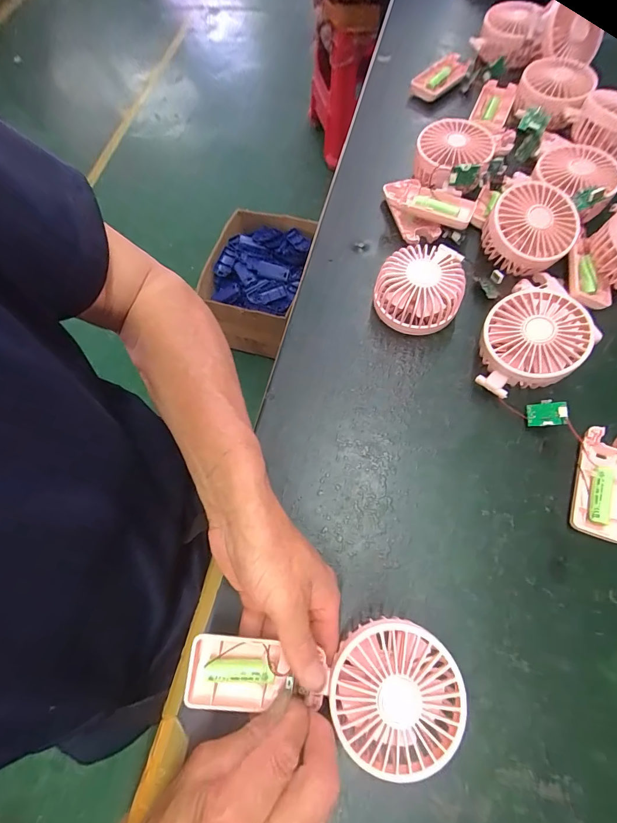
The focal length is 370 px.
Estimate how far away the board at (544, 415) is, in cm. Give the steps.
Opposite edges: (525, 415), (568, 413)
Physical size ≈ 3.9 cm
Size in the image = √((568 - 525)² + (415 - 413)²) = 43 px
Distance = focal length × physical size / size in the image = 370 × 3.9 / 43 = 33.6 cm
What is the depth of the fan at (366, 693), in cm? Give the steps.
Opposite edges: (193, 638), (463, 738)
Physical size ≈ 19.6 cm
Size in the image = √((463 - 193)² + (738 - 638)²) = 288 px
Distance = focal length × physical size / size in the image = 370 × 19.6 / 288 = 25.2 cm
